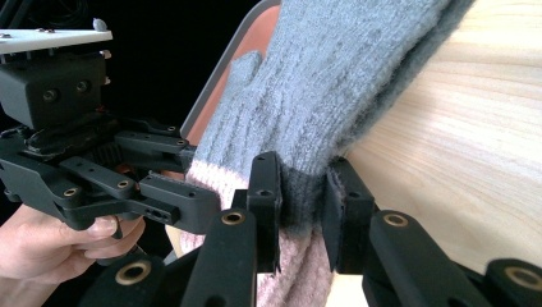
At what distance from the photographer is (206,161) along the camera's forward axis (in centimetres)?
14.0

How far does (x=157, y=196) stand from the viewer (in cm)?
13.3

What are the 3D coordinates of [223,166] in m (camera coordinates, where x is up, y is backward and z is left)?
(-0.006, -0.133, 0.023)

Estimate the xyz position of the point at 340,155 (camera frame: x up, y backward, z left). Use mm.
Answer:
(-1, -96, -24)

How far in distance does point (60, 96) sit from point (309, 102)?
13.9cm

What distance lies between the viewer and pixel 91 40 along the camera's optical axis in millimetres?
154

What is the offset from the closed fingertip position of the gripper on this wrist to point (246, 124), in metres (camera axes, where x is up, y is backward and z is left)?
(0.020, -0.020, 0.021)

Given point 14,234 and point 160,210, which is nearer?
point 160,210

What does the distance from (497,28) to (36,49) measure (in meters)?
0.325

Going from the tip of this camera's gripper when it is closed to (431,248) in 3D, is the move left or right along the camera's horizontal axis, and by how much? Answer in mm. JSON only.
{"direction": "right", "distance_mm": 25}

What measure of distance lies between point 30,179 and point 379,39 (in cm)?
16.9

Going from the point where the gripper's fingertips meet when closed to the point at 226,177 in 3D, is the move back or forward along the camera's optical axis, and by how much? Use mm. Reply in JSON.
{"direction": "forward", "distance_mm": 20}

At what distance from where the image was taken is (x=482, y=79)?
221 millimetres

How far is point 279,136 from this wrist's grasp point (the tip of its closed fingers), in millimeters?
15

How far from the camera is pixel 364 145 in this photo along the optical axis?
0.271 metres

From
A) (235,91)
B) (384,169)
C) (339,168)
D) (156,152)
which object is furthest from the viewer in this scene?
(384,169)

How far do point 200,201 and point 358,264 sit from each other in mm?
76

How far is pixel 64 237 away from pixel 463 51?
1.078 ft

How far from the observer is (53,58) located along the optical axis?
0.490 feet

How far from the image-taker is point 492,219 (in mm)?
183

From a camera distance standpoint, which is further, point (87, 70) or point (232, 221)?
point (87, 70)

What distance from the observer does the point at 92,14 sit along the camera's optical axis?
725 millimetres

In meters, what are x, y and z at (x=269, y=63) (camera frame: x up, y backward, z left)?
(0.047, -0.145, 0.001)

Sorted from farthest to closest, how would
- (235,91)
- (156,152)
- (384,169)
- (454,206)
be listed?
(384,169), (454,206), (156,152), (235,91)

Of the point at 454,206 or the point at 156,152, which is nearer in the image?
the point at 156,152

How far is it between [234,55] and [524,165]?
31.1 centimetres

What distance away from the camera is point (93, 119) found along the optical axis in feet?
0.572
